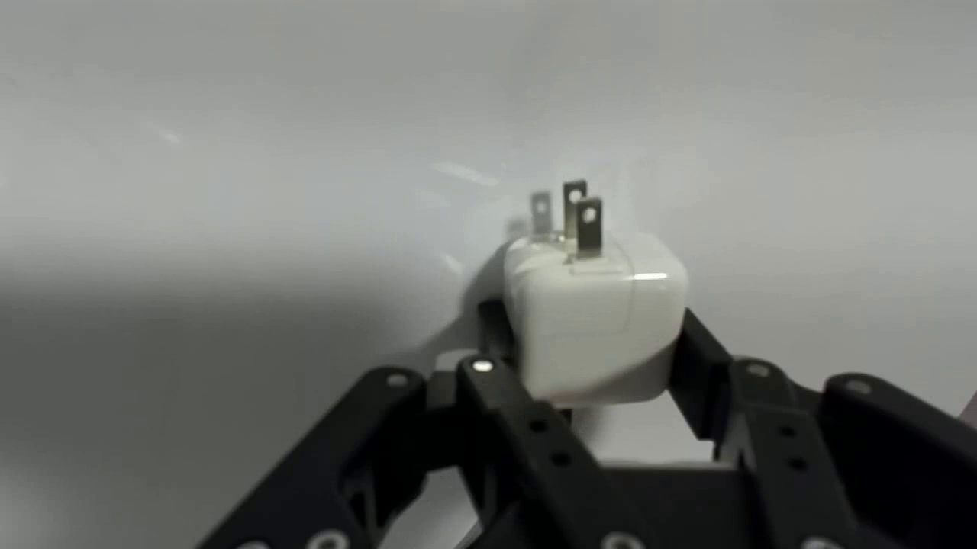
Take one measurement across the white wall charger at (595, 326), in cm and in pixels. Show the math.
True size ~ 5.7 cm
Opposite edges: (595, 197), (595, 405)
Apparent size = 405 - 197 = 208 px
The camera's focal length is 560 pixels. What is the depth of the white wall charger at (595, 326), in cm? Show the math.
Distance from the camera = focal length * true size / apparent size = 560 * 5.7 / 208 = 15.3 cm
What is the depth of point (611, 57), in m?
0.156
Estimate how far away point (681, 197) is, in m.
0.183
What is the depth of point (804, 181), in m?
0.198
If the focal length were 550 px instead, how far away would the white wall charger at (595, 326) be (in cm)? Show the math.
Distance from the camera = focal length * true size / apparent size = 550 * 5.7 / 208 = 15.1 cm
